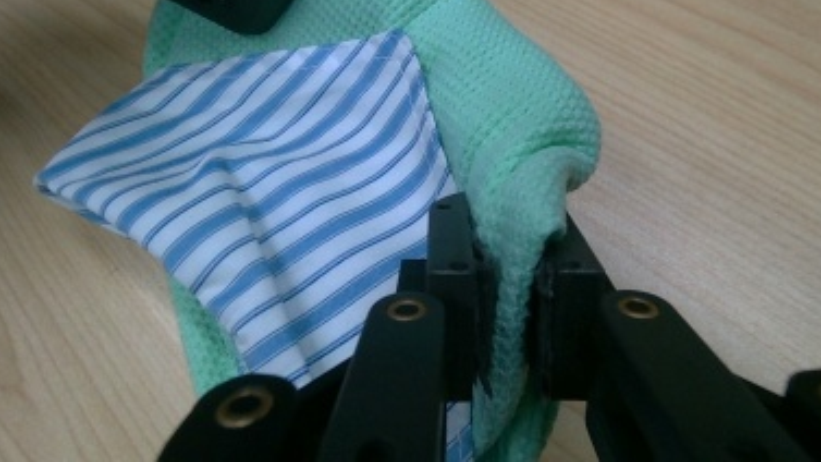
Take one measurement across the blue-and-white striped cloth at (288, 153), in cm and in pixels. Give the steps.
Real size ≈ 8.0 cm
Edge pixels: (180, 280), (394, 31)
Size in the image = sqrt((394 - 180)^2 + (280 - 31)^2) = 328 px
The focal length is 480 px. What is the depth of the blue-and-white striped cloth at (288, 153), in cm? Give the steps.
Depth = focal length * real size / size in the image = 480 * 8.0 / 328 = 11.7 cm
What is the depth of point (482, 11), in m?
0.109
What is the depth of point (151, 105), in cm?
13.9
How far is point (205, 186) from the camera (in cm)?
11.6
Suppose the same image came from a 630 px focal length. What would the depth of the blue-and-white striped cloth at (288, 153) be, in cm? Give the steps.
Depth = focal length * real size / size in the image = 630 * 8.0 / 328 = 15.4 cm
